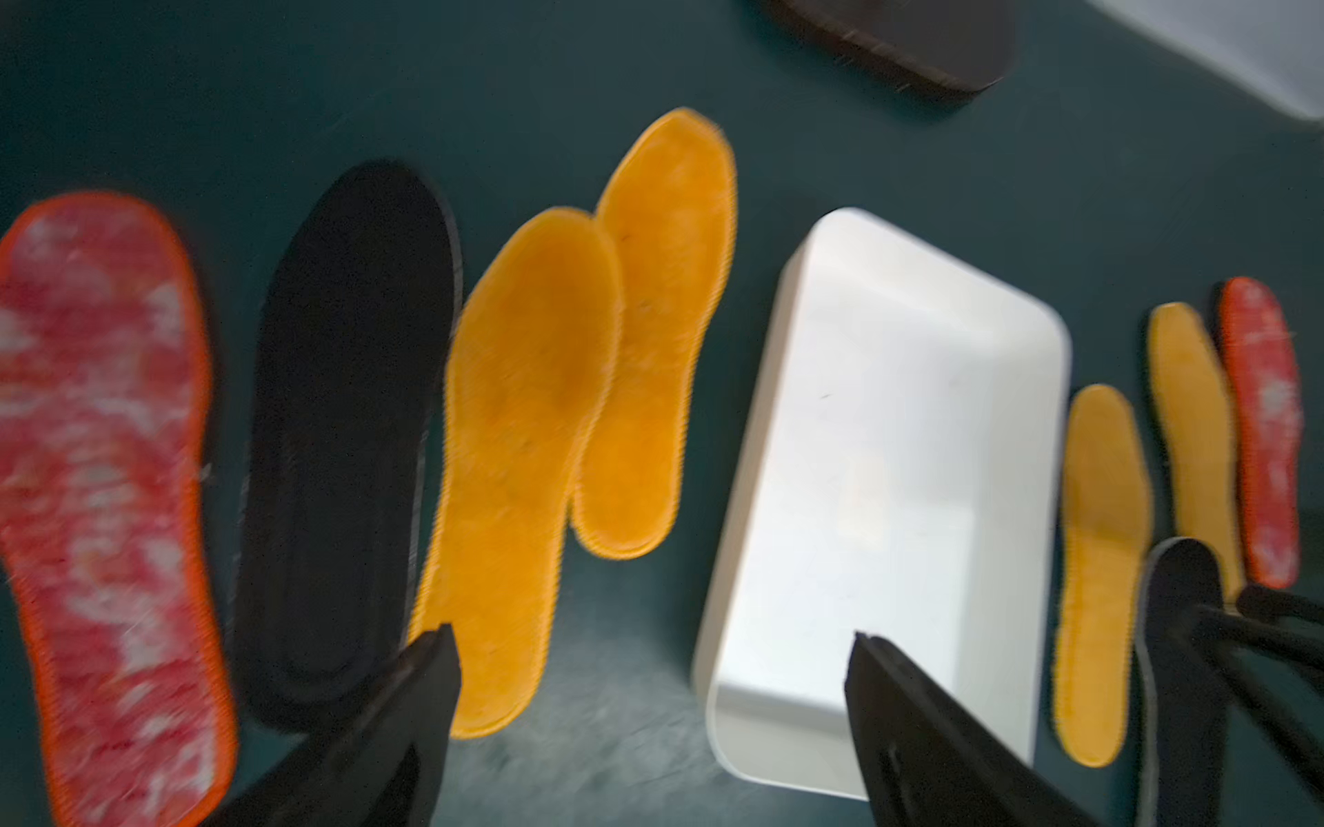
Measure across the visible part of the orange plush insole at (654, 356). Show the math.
Physical span ≈ 24.5 cm
Edge pixels: (638, 556), (675, 110)
Span in pixels = √((675 - 638)² + (556 - 110)²) = 448 px
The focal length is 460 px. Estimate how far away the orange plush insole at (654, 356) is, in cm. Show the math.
Distance from the camera = focal length · physical span / span in pixels = 460 · 24.5 / 448 = 25.2 cm
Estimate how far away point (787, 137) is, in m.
0.30
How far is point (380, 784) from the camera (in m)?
0.07
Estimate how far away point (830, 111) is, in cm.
31.6
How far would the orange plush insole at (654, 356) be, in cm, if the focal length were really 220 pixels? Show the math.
Distance from the camera = focal length · physical span / span in pixels = 220 · 24.5 / 448 = 12.0 cm
